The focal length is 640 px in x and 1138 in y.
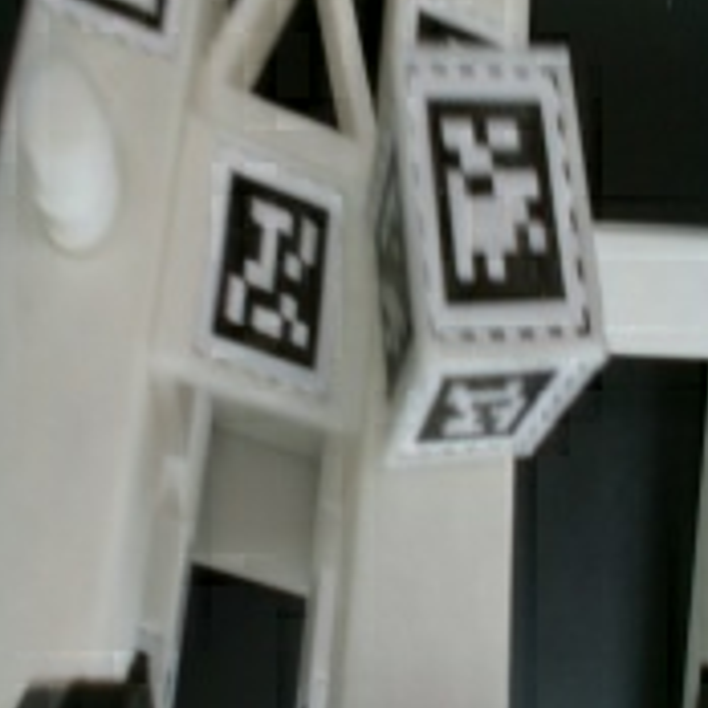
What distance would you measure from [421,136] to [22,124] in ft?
0.217

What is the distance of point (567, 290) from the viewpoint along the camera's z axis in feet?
0.330

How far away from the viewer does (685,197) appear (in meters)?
0.220

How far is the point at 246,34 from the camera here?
0.479 feet

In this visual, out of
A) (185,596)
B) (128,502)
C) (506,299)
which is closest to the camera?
(506,299)

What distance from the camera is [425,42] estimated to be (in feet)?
0.475

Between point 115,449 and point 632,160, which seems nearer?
point 115,449

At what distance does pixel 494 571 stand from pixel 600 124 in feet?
0.423

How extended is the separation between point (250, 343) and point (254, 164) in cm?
2.2

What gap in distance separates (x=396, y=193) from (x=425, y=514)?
3.6 cm

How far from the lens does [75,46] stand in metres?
0.129

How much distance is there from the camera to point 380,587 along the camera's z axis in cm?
12.0

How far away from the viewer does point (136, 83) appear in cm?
13.0

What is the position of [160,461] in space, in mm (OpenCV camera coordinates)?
(-43, 14, 146)

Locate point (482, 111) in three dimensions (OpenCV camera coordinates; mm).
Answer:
(21, -22, 106)

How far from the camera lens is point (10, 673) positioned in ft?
0.362

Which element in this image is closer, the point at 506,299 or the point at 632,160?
the point at 506,299

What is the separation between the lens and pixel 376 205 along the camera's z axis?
0.123 meters

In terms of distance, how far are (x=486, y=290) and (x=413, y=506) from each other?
3.3 cm

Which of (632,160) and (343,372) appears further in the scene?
(632,160)

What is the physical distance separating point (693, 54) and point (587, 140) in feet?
0.129

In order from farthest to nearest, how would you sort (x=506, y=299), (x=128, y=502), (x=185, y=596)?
(x=185, y=596)
(x=128, y=502)
(x=506, y=299)

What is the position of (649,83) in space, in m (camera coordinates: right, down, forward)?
(0.100, -0.052, 0.216)
